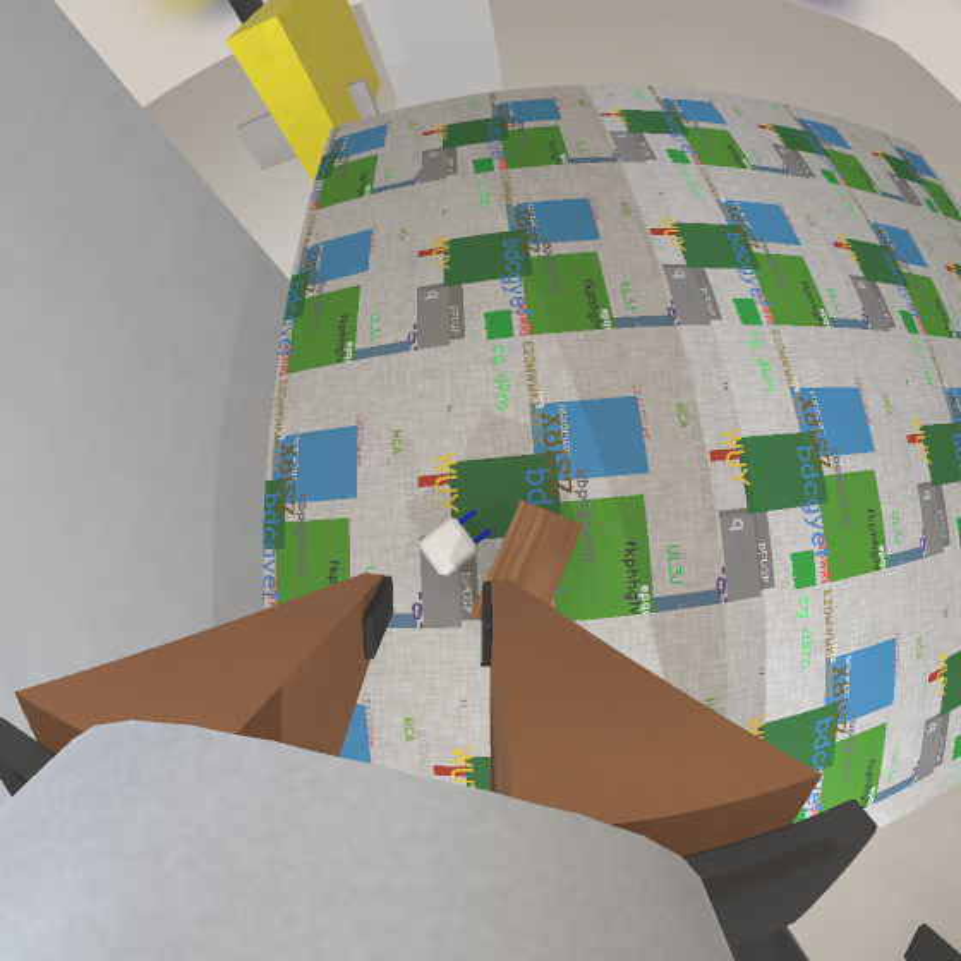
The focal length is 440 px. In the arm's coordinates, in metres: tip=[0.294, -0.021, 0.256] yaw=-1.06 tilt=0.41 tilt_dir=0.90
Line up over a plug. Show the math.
Plug: at (450, 544)
Where the gripper would land: (506, 584)
Gap right in the picture ≈ -0.045 m
Gap up in the picture ≈ 0.028 m
Picture right, in the arm's axes = (cos(yaw), sin(yaw)) = (cos(-1.06), sin(-1.06)) = (0.489, -0.872)
Picture up, in the arm's axes = (-sin(yaw), cos(yaw)) = (0.872, 0.489)
Move = gap right × picture right + gap up × picture up = -0.045 × (0.489, -0.872) + 0.028 × (0.872, 0.489) = (0.002, 0.053) m
Goal = tip + move = (0.294, -0.021) + (0.002, 0.053) = (0.296, 0.032) m
Distance to move = √(0.002² + 0.053²) = 0.053 m
Lined up already (within 0.02 m)? 0.053 ≥ 0.02, so no
